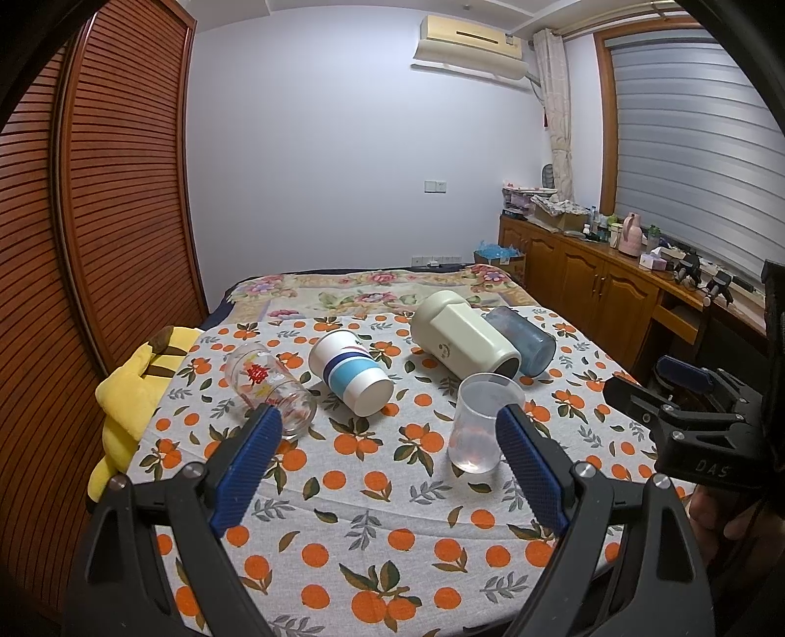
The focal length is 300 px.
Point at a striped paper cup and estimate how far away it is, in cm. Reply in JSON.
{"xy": [351, 373], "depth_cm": 29.9}
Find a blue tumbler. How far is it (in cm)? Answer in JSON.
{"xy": [523, 336], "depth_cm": 36.9}
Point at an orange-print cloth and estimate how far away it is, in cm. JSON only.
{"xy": [373, 549], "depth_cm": 18.2}
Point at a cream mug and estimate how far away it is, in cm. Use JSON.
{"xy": [464, 338], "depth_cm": 33.8}
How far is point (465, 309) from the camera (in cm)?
37.3
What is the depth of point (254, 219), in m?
1.954
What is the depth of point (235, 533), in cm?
17.7
